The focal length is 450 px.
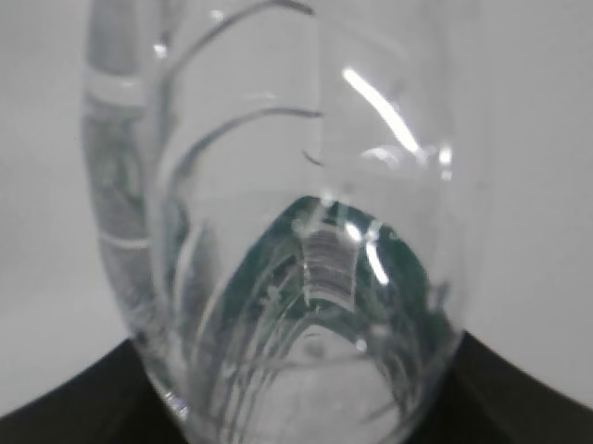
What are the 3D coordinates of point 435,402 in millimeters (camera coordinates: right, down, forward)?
(25, 36, 84)

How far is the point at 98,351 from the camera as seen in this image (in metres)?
0.328

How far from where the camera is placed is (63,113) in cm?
25.6

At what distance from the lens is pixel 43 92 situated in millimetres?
241

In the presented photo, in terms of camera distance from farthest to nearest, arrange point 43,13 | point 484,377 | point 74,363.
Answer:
point 74,363
point 43,13
point 484,377

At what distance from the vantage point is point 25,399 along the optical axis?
0.884 feet

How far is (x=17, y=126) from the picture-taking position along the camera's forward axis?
0.753 ft

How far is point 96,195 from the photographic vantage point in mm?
289

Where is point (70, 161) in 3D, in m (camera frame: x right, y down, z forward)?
(-0.133, -0.026, 0.268)

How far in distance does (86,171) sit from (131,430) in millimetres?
245

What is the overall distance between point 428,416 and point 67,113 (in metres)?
0.248

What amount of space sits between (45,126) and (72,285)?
10.3cm

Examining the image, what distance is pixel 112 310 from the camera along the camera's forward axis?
33.3 cm

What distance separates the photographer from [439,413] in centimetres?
8.1

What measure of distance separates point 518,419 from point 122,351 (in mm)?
66

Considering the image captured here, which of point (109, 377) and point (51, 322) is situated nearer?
point (109, 377)
